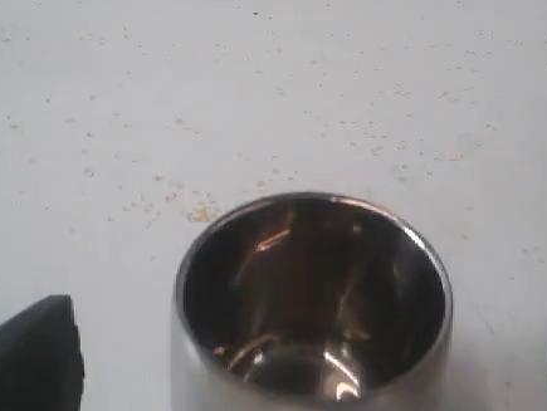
<question>How far from the camera would you say the point at (x=117, y=106) is, in mm? Number only.</question>
<answer>350</answer>
<question>Point to the cup.</question>
<answer>(x=313, y=341)</answer>
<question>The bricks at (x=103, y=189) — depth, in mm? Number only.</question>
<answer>bricks not visible</answer>
<question>From the camera's point of view, is the point at (x=314, y=390) more than 400 mm away? True or false?</question>
<answer>false</answer>
